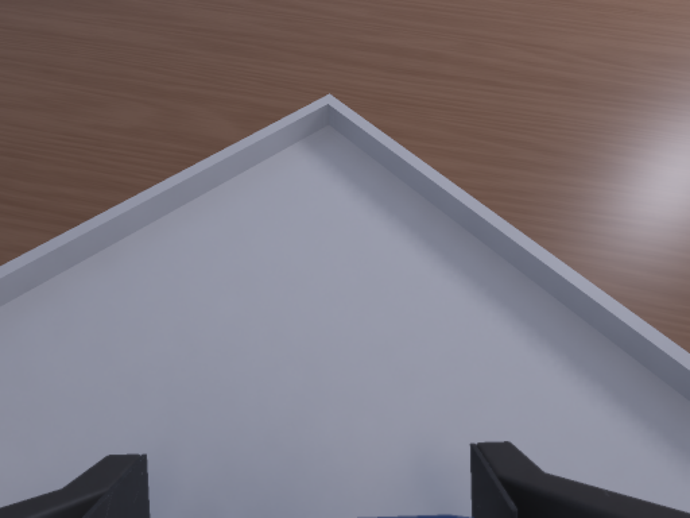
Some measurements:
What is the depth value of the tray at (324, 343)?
17.1 centimetres.
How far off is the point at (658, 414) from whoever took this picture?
15.5 centimetres.
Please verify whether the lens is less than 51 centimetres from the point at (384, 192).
Yes.
